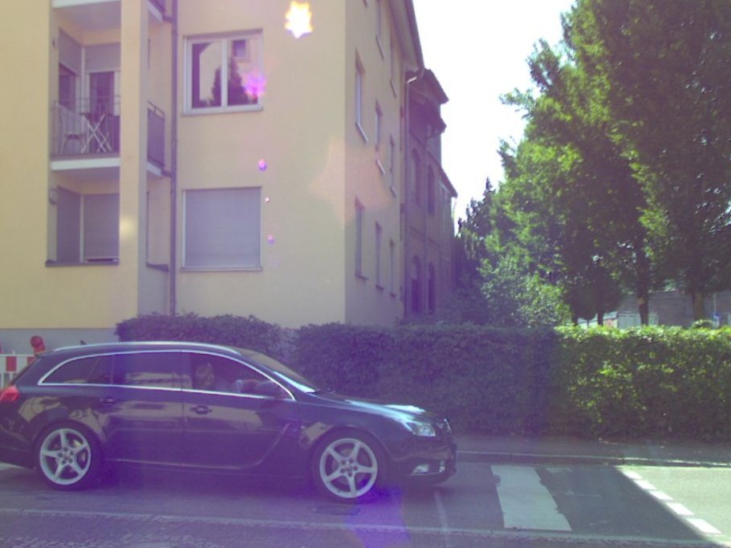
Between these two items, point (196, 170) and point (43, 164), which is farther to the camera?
point (196, 170)

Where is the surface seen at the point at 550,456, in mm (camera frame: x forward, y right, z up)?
(10419, 2305, -2265)

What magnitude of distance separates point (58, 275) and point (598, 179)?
1386 centimetres

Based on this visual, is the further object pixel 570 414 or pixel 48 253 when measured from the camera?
pixel 48 253

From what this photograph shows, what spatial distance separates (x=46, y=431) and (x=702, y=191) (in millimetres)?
13569

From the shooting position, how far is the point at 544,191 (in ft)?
75.2

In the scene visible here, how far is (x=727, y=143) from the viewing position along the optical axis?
636 inches

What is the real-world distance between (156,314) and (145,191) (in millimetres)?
2109

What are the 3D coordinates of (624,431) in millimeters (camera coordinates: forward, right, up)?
(11908, 3663, -2200)

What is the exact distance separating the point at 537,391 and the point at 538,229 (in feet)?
60.3

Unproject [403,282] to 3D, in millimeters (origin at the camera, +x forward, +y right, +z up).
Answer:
(25721, 1138, -281)

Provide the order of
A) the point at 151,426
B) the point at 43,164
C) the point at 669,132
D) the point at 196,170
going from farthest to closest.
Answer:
the point at 669,132 > the point at 196,170 > the point at 43,164 > the point at 151,426

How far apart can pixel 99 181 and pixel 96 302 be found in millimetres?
2581

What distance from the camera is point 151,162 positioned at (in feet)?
45.3

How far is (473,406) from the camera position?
39.6 ft

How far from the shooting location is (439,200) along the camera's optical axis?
32589 millimetres

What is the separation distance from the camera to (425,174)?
95.7 ft

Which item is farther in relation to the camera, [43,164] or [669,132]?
[669,132]

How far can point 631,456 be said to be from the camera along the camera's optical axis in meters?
10.5

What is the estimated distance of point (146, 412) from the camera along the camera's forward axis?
725 centimetres

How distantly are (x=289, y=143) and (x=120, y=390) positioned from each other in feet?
24.7

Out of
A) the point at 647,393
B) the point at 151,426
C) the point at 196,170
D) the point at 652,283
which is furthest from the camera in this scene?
the point at 652,283

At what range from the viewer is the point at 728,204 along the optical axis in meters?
16.3
